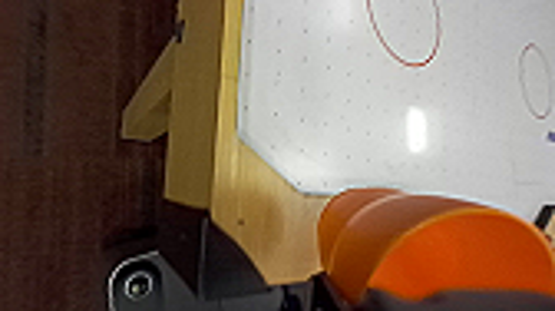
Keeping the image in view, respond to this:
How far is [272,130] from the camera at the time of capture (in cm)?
23.1

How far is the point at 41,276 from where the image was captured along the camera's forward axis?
0.755 metres

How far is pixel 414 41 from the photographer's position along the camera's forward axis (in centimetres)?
33.0

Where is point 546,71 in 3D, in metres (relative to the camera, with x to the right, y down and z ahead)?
(0.473, -0.148, 0.525)

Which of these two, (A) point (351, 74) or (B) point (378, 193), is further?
(A) point (351, 74)

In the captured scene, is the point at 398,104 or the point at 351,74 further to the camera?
the point at 398,104

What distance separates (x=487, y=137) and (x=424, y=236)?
327 millimetres

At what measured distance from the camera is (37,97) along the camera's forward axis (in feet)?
2.529

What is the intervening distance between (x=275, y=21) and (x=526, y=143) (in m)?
0.461

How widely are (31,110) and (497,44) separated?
1001mm

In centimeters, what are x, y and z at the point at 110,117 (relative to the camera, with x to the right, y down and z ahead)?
(-47.5, -10.9, 85.4)

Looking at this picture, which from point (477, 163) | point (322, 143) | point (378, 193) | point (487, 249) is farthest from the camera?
point (477, 163)

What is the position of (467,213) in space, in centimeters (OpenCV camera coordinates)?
(6.9, 2.1, 10.8)

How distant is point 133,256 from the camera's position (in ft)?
2.105

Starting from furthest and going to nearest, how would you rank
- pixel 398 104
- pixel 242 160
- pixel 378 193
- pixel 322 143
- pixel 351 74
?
pixel 398 104 → pixel 351 74 → pixel 322 143 → pixel 242 160 → pixel 378 193

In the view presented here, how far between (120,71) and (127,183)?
328 millimetres

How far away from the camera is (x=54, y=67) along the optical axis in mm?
792

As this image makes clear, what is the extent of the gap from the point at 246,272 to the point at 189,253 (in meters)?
0.043

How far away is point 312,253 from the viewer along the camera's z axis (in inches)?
10.04

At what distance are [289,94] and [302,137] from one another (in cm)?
3.6

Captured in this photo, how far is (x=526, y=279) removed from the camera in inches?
4.81

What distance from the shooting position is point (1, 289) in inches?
28.23
